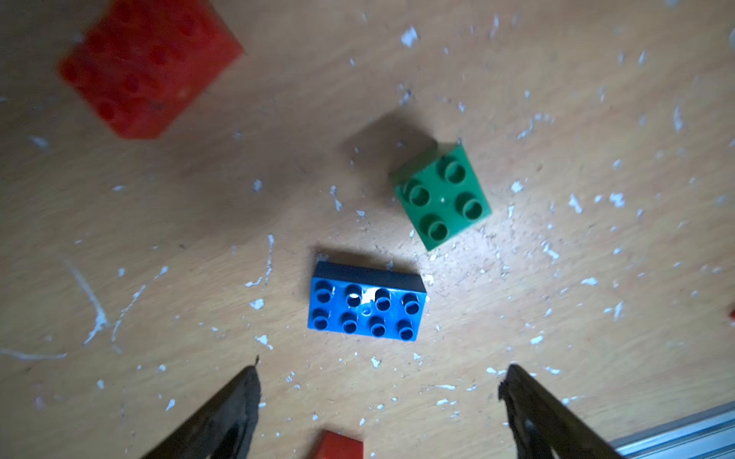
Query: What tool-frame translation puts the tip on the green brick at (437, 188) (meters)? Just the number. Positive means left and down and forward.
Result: (-0.025, -0.055, 0.040)
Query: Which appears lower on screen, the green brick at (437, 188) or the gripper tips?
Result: the gripper tips
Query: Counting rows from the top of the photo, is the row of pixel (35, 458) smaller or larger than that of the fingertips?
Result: larger
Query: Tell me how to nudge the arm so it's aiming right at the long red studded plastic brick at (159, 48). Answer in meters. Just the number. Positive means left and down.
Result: (0.087, -0.103)
